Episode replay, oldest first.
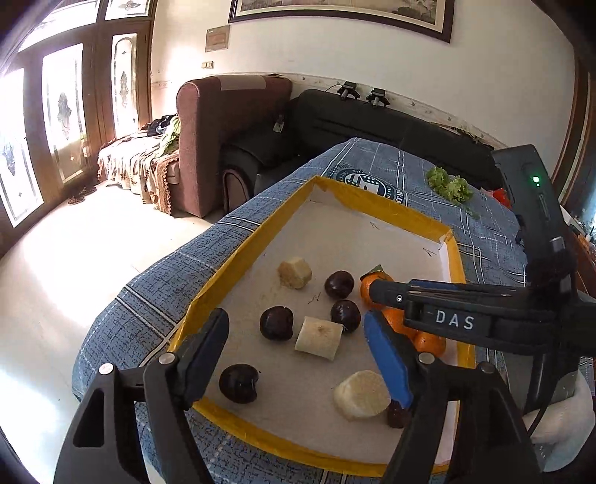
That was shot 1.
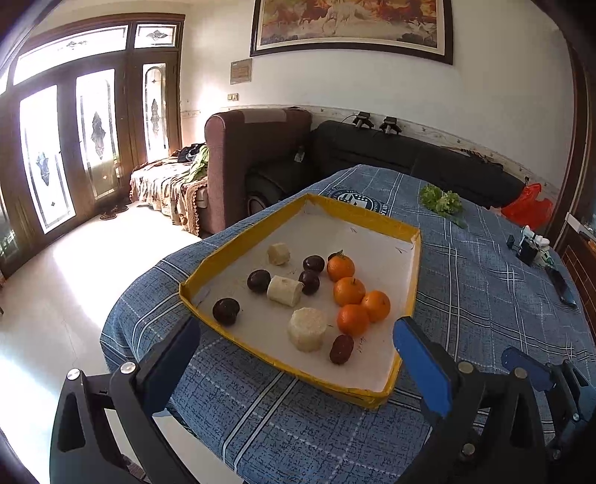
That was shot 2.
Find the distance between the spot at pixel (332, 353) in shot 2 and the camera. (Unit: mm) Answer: I'd estimate 198 mm.
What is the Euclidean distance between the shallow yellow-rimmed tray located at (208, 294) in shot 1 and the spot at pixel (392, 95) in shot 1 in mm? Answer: It's about 1791 mm.
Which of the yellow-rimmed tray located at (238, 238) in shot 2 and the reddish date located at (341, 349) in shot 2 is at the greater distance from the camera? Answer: The yellow-rimmed tray lies farther out.
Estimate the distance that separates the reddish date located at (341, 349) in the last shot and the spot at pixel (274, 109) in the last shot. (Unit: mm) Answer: I'd say 1663 mm.
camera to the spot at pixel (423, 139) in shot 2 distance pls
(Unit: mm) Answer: About 1415 mm.
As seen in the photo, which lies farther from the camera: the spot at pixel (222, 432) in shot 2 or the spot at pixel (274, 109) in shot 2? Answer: The spot at pixel (274, 109) in shot 2 is farther.
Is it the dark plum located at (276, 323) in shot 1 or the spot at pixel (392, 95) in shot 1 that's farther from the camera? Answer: the spot at pixel (392, 95) in shot 1
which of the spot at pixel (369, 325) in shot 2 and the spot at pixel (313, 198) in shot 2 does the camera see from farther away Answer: The spot at pixel (313, 198) in shot 2, it's more distant.
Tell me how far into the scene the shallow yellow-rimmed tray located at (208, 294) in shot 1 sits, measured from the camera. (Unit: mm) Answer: Somewhere near 161 mm.
